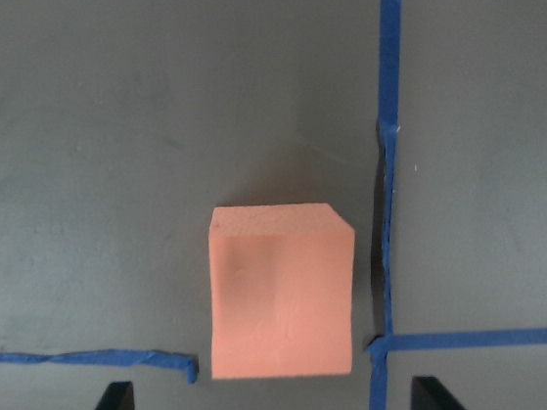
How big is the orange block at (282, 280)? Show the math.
Real size ≈ 8.0 cm
Opposite edges: (281, 206), (284, 376)
Apparent size = sqrt((284 - 281)^2 + (376 - 206)^2) = 170 px
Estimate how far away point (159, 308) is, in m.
0.248
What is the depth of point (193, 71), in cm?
21.9
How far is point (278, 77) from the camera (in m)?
0.220
